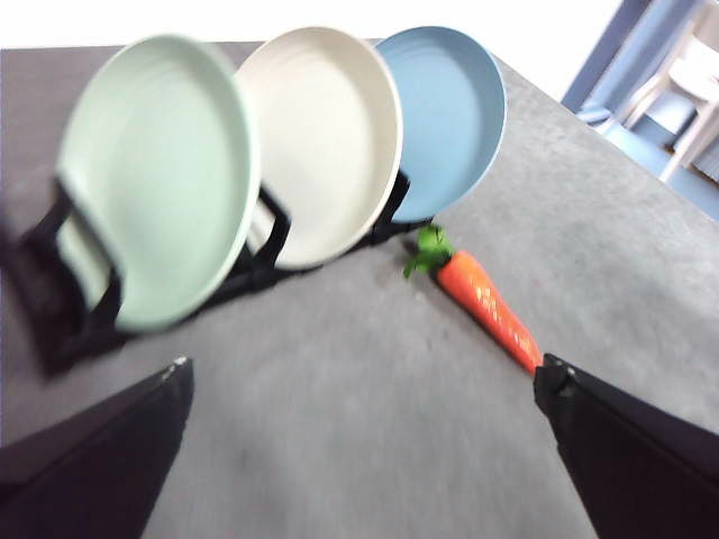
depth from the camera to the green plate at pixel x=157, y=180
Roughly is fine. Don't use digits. thirty-eight centimetres
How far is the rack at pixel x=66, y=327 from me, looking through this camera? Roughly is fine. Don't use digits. thirty-five centimetres
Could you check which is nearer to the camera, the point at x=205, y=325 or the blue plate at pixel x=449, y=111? the point at x=205, y=325
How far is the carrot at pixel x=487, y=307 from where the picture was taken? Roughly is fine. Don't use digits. forty-nine centimetres
